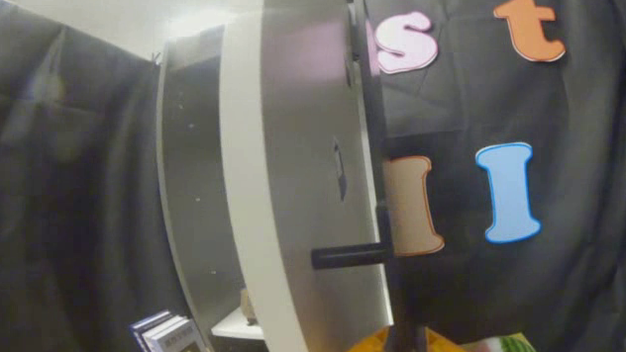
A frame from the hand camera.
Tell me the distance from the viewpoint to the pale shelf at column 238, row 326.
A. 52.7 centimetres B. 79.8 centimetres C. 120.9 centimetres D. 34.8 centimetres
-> A
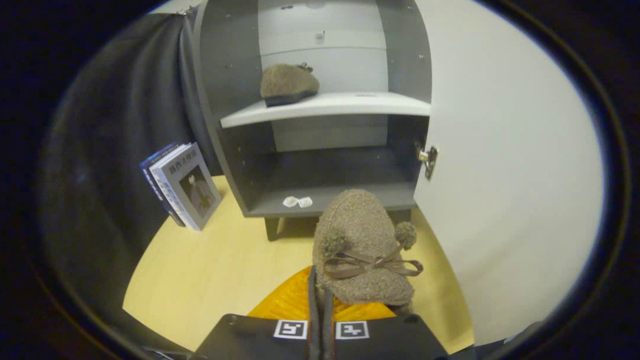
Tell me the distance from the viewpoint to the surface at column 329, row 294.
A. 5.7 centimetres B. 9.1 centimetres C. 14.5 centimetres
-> B
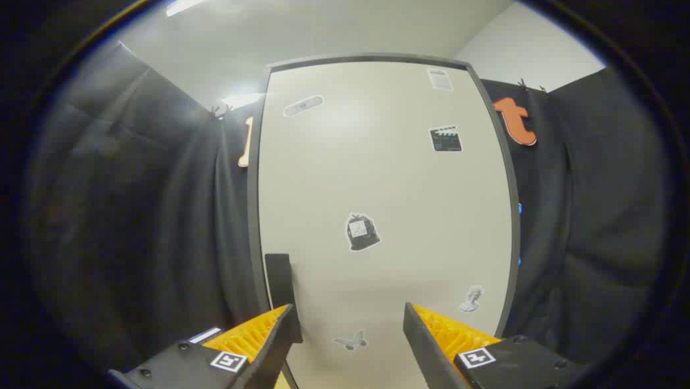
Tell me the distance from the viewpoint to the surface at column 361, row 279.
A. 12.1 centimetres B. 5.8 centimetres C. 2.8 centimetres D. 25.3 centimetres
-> D
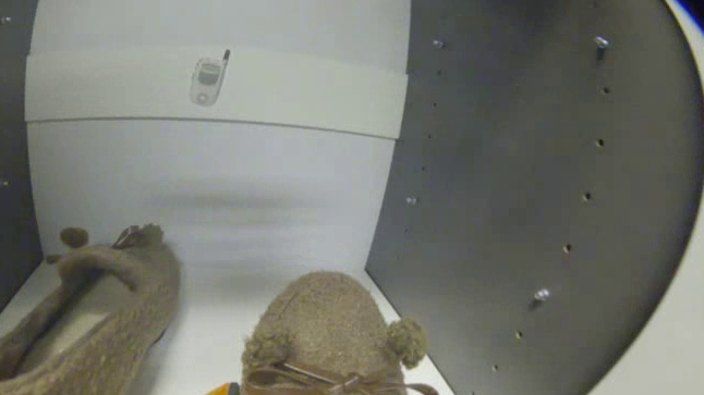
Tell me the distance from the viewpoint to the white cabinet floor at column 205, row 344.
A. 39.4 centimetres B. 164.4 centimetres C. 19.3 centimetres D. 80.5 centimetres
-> C
